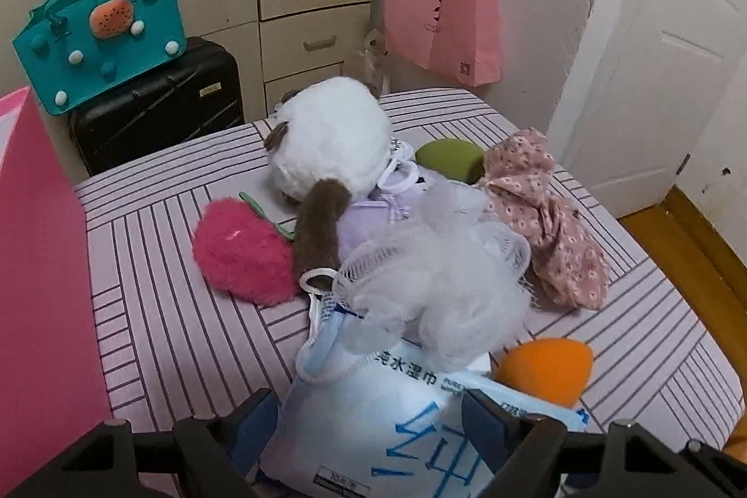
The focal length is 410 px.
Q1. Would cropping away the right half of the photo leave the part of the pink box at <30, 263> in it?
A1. Yes

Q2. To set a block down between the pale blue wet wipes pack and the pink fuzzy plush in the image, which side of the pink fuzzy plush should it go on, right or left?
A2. Right

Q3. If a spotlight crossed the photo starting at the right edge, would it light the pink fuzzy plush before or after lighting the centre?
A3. After

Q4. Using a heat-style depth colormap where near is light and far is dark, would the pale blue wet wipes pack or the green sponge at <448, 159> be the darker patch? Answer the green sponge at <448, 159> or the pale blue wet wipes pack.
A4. The green sponge

